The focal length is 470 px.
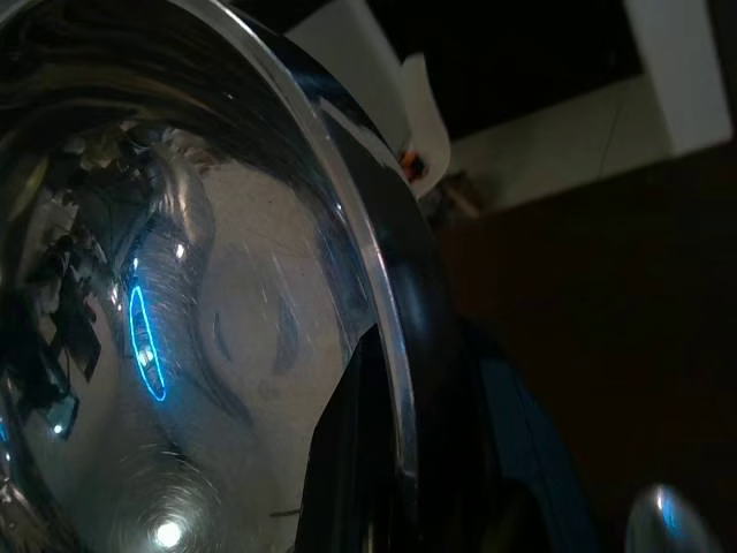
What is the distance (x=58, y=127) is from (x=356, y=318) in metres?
0.105

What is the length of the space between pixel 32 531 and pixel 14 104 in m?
0.133

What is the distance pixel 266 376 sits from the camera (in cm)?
12.8

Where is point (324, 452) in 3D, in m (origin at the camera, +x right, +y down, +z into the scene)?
(-0.007, 0.025, 0.066)

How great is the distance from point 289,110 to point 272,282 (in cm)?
6.2

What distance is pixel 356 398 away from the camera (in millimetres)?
70

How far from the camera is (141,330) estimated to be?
5.79 inches

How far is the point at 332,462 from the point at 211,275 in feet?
0.271

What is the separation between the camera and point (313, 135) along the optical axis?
0.066 m

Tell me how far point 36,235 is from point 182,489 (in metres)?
0.093

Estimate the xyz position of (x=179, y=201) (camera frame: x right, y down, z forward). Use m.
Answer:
(-0.054, -0.020, 0.132)

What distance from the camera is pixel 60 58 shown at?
0.362 feet

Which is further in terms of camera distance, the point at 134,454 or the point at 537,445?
the point at 134,454

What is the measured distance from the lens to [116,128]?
5.15 inches

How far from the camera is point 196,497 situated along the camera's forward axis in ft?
0.465

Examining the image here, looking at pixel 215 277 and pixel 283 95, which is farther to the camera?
pixel 215 277

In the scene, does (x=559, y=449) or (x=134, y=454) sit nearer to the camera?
(x=559, y=449)

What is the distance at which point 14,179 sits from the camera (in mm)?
142

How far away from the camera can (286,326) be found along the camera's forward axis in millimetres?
122

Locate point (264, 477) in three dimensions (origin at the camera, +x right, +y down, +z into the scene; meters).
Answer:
(-0.030, 0.057, 0.129)
